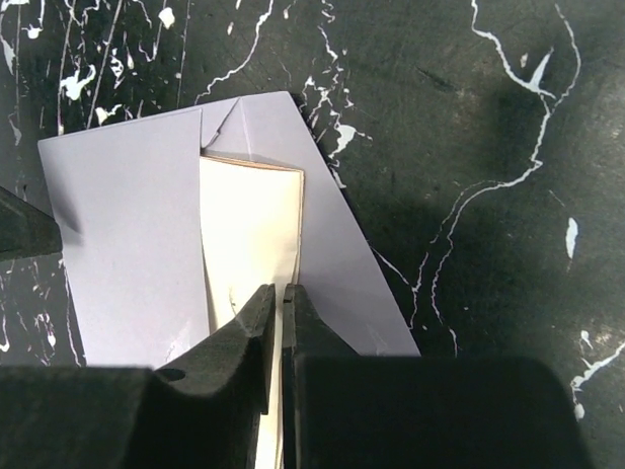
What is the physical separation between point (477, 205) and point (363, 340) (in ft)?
0.186

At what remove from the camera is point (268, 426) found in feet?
0.556

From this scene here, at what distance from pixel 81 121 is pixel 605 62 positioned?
0.179 metres

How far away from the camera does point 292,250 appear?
14.7 cm

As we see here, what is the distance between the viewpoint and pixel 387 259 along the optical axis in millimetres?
137

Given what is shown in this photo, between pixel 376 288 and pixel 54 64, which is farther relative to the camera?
pixel 54 64

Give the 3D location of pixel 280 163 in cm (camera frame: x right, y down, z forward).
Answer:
(-1.1, -2.3, 14.2)

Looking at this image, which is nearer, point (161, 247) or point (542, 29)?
point (542, 29)

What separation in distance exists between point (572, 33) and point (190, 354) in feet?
0.367

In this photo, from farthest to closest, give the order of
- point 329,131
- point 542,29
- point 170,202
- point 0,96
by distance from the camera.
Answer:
point 0,96 → point 170,202 → point 329,131 → point 542,29

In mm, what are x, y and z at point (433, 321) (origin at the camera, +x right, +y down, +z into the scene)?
(37, 27, 135)

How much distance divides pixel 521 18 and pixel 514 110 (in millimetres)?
22

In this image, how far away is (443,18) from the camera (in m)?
0.115

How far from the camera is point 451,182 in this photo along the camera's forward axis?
0.124 m

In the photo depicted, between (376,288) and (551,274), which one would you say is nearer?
(551,274)

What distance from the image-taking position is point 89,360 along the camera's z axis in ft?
0.692

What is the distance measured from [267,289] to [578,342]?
0.294 ft

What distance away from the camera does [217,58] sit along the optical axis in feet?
0.475

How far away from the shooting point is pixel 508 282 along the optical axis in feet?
0.404

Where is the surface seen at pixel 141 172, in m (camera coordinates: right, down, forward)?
(-0.066, -0.024, 0.167)

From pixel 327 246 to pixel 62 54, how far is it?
13.5cm

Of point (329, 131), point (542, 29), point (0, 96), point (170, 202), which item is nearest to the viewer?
point (542, 29)

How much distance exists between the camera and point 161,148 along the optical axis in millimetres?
161
